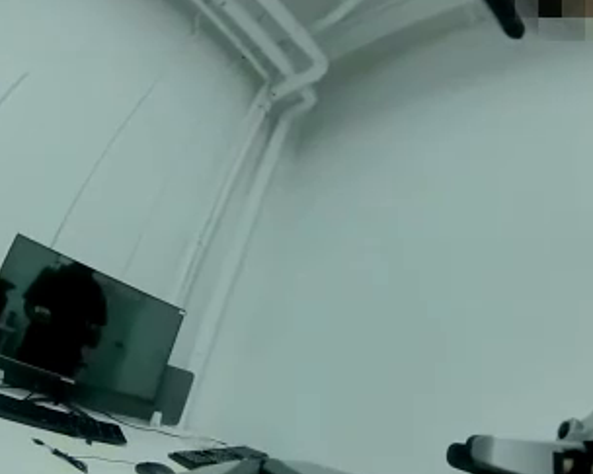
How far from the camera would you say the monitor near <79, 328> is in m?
0.72 m.
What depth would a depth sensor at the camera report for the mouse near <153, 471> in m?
0.47 m.
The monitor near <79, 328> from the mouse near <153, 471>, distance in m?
0.50 m.
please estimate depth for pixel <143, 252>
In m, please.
1.17 m.
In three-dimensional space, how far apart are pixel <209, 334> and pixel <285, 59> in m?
1.62 m.
